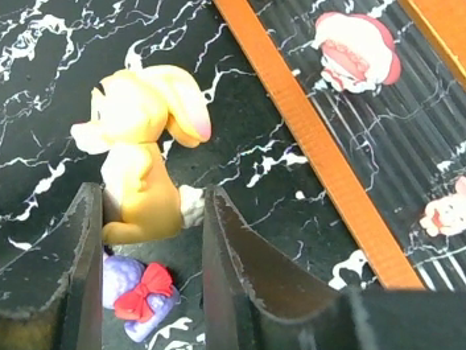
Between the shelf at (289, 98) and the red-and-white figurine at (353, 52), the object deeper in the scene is the shelf.
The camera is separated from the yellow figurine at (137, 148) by 5 in.
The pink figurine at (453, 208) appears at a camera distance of 11 in.
